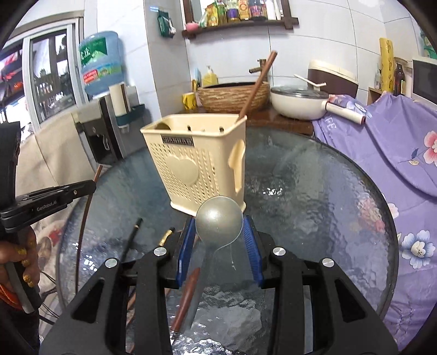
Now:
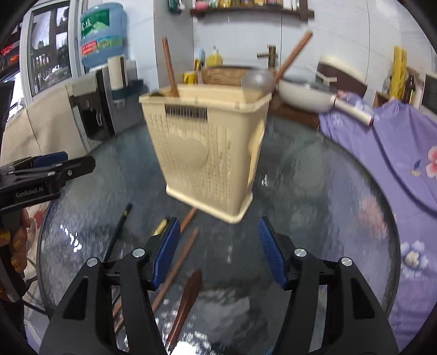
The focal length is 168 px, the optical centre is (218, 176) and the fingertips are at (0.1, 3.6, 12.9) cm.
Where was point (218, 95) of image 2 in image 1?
[204, 122]
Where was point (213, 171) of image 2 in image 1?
[205, 185]
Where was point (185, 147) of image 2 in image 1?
[181, 167]
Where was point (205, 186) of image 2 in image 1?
[201, 199]
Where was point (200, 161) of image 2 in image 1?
[194, 178]
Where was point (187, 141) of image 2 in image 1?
[182, 162]
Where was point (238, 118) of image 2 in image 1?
[216, 142]
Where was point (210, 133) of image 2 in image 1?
[198, 155]
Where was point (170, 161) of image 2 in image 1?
[171, 180]
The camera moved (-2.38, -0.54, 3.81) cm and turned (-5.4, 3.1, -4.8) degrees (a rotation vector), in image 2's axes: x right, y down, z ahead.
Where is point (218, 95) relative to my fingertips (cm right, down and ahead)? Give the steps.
In image 1: (204, 122)
Lens distortion: small
Without the rotation = (204, 122) rotated by (5.4, -3.1, 4.8) degrees = (200, 102)
Parallax in x = 200 − 218 = -18 px
Pixels from centre = 200 − 218 = -18 px
Depth = (focal length × move right − pixels from centre × move ahead) / parallax = (168 × (-2.38) − (-18) × 3.81) / (-18) = (-399.84 − (-68.58)) / (-18) = -331.26 / (-18) = 18.4 cm
Right of the camera ≈ 0.0 cm
Down from the camera ≈ -9.5 cm
From the fingertips = (right, down, depth) − fingertips = (0.0, -9.5, 18.4) − (0.1, 3.6, 12.9) = (-0.1, -13.1, 5.5) cm
Would closing now pinch that exact spot? no
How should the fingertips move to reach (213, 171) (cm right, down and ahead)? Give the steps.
In image 1: (205, 185)
Lens distortion: small
Without the rotation = (205, 185) rotated by (5.4, -3.1, 4.8) degrees = (196, 168)
Parallax in x = 196 − 213 = -17 px
Pixels from centre = 196 − 218 = -22 px
Depth = (focal length × move right − pixels from centre × move ahead) / parallax = (168 × (-2.38) − (-22) × 3.81) / (-17) = (-399.84 − (-83.82)) / (-17) = -316.02 / (-17) = 18.6 cm
Right of the camera = (x − centre x) × depth / focal length = (213 − 218) × 18.6 / 168 = -0.6 cm
Down from the camera = (y − centre y) × depth / focal length = (171 − 176) × 18.6 / 168 = -0.6 cm
From the fingertips = (right, down, depth) − fingertips = (-0.6, -0.6, 18.6) − (0.1, 3.6, 12.9) = (-0.7, -4.2, 5.7) cm
Would closing now pinch that exact spot? no
